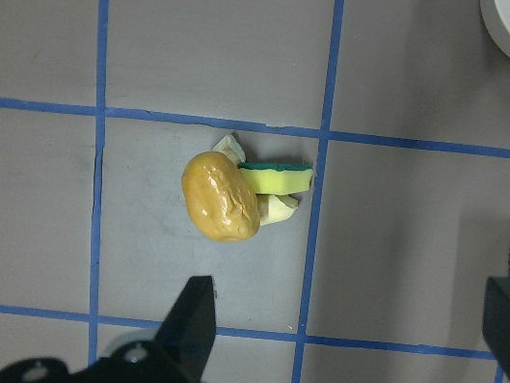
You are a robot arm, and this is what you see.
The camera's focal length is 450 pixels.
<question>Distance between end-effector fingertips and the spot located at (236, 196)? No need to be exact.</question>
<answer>27 cm</answer>
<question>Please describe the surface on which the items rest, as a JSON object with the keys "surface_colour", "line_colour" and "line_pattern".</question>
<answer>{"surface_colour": "grey", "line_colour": "blue", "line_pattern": "grid"}</answer>
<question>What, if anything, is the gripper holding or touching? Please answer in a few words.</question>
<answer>Nothing.</answer>
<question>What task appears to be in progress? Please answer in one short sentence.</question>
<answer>The gripper appears to be positioned to pick up food items, although the exact task is not certain.</answer>
